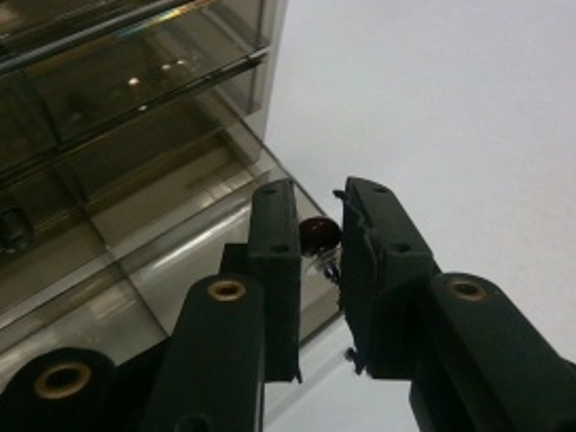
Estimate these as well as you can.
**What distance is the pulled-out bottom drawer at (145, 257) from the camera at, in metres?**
0.19 metres or so.

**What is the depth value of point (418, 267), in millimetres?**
Roughly 78 millimetres.

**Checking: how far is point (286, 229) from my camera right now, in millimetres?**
Roughly 86 millimetres from the viewpoint.

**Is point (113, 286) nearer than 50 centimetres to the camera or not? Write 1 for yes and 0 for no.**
1

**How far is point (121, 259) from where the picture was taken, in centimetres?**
Roughly 19 centimetres.

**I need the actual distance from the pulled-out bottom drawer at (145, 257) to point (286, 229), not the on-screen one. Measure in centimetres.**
Looks like 12 centimetres.

